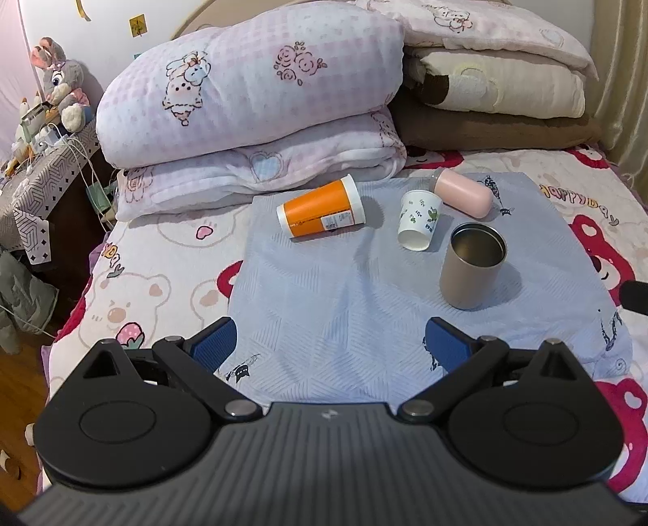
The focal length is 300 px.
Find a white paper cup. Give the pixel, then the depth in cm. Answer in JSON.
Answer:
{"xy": [419, 221], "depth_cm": 43.9}

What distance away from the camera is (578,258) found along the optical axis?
404mm

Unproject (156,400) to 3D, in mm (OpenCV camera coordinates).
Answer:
(-41, 36, 56)

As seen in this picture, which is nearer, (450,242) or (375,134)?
(450,242)

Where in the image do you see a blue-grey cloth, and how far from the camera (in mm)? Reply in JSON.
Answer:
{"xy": [324, 291], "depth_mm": 439}

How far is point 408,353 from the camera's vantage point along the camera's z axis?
1.174ft

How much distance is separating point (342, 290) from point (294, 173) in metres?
0.257

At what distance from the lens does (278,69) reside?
16.68 inches

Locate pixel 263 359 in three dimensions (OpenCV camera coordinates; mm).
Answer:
(-87, 146, 380)

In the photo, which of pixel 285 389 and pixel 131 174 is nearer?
pixel 285 389

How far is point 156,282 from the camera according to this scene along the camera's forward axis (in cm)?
50.2

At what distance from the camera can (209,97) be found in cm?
44.3

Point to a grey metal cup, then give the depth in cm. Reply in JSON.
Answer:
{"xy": [472, 267], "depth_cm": 31.7}

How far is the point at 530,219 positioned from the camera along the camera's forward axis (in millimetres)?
477

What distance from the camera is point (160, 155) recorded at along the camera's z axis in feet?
1.641

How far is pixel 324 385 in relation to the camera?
1.129 feet

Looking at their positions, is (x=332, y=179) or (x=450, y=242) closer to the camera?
(x=450, y=242)

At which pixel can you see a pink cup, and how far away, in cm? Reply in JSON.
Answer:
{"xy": [463, 188], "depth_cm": 47.5}

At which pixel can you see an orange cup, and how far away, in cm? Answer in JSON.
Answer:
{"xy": [321, 211], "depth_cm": 47.7}

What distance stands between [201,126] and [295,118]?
169 millimetres

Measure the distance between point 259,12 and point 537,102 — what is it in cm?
84.6

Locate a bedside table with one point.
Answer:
(36, 178)

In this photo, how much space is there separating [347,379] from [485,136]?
0.622 metres
